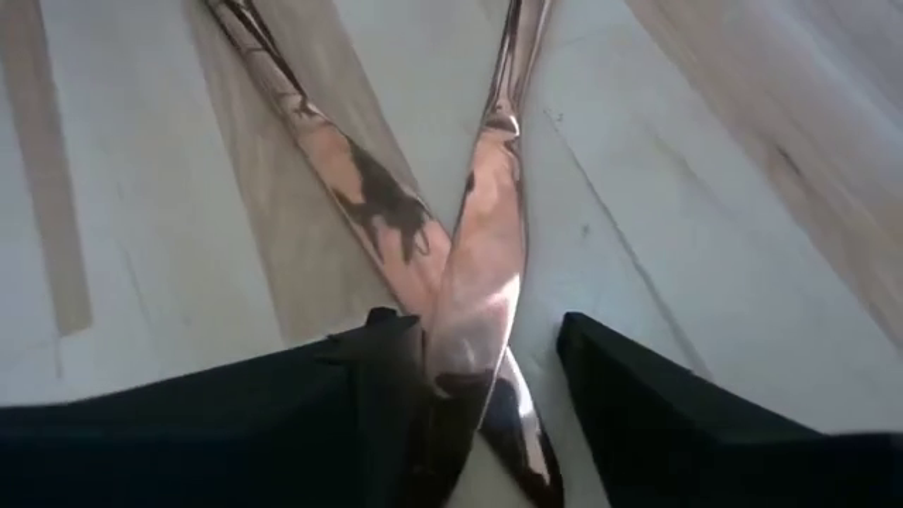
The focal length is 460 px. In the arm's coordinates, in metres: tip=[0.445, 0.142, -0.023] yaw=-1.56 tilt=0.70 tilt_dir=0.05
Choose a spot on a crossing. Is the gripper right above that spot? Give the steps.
Crossing: at (466, 305)
Spot straight below the gripper: (498, 334)
Offset right in the picture ~ -0.008 m
Offset up in the picture ~ 0.003 m
Picture right, in the arm's axes = (cos(yaw), sin(yaw)) = (cos(-1.56), sin(-1.56)) = (0.011, -1.000)
Picture up, in the arm's axes = (-sin(yaw), cos(yaw)) = (1.000, 0.011)
Move = offset right * picture right + offset up * picture up = -0.008 * (0.011, -1.000) + 0.003 * (1.000, 0.011) = (0.003, 0.008) m
Goal = tip + move = (0.445, 0.142) + (0.003, 0.008) = (0.448, 0.150) m
Length of the move = sqrt(0.003**2 + 0.008**2) = 0.009 m
Lined up (within 0.02 m)? 0.009 < 0.02, so yes
